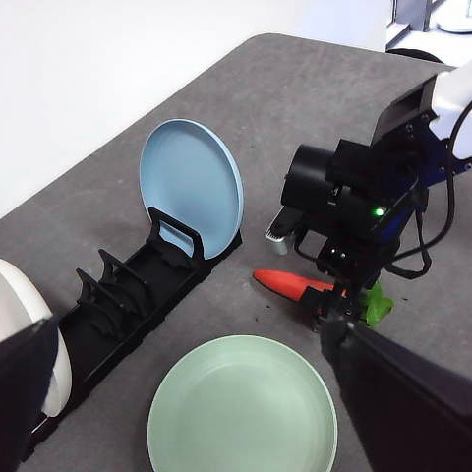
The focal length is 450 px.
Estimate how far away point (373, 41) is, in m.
1.524
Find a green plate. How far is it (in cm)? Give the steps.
Position in the image: (242, 403)
Endpoints: (152, 403), (332, 403)
Span in pixels = 332 - 152 = 180 px
True span ≈ 19.5 cm
Depth = focal length * true span / span in pixels = 450 * 19.5 / 180 = 48.8 cm
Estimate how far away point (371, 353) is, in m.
0.104
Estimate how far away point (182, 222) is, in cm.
65.7
